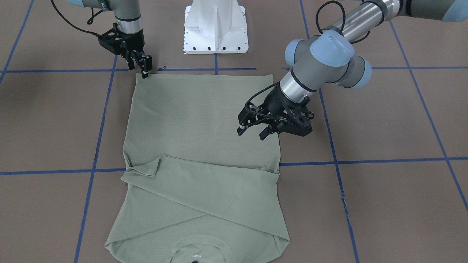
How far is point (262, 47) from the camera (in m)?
1.062
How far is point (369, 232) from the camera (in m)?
0.769
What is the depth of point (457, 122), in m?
0.947
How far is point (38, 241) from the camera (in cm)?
72.1
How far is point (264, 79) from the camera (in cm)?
97.6
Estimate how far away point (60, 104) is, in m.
0.900
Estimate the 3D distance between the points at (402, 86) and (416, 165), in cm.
33.8
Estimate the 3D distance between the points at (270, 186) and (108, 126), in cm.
59.0
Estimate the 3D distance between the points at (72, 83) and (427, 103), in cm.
135.3
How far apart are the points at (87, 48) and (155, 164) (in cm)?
59.8
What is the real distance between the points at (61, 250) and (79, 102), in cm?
49.6
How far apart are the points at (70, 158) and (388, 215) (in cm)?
103.0
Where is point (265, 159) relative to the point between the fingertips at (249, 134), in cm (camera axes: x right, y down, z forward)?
6.1, 8.2, 14.3
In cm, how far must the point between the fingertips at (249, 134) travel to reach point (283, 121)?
18.7
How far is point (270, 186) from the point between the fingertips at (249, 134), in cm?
19.2
